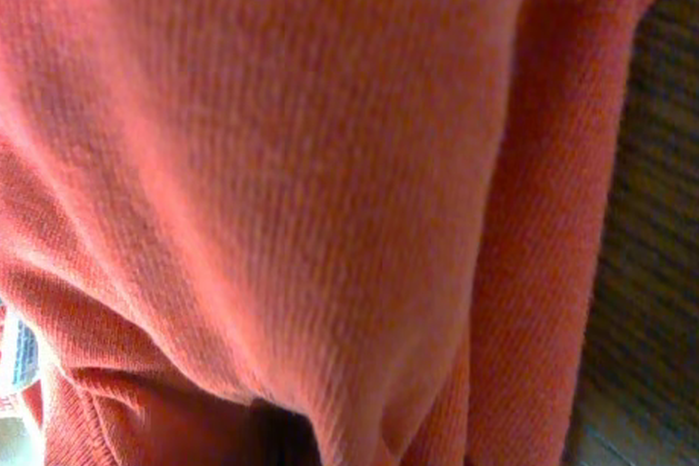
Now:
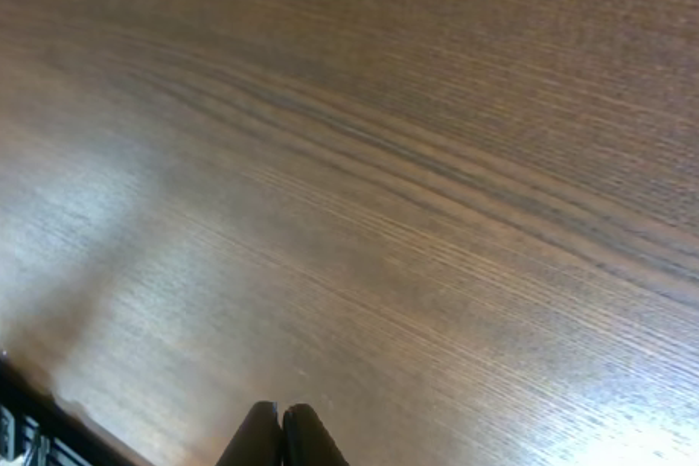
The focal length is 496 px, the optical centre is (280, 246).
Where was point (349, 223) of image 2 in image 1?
out of view
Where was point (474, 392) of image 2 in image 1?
out of view
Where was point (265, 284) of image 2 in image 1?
out of view
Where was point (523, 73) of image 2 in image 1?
out of view
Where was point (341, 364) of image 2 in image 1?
out of view
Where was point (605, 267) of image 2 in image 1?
out of view
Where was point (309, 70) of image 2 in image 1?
out of view
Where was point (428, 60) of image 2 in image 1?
out of view
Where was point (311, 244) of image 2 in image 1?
out of view
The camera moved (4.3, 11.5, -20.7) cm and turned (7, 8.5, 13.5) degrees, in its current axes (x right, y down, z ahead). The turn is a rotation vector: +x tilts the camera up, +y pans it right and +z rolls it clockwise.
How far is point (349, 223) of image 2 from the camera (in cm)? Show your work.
Match in image 1: out of view, so can't triangulate
Estimated depth ≈ 27.7 cm
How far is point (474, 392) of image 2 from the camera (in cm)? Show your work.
Match in image 1: out of view, so can't triangulate
Estimated depth ≈ 26.7 cm
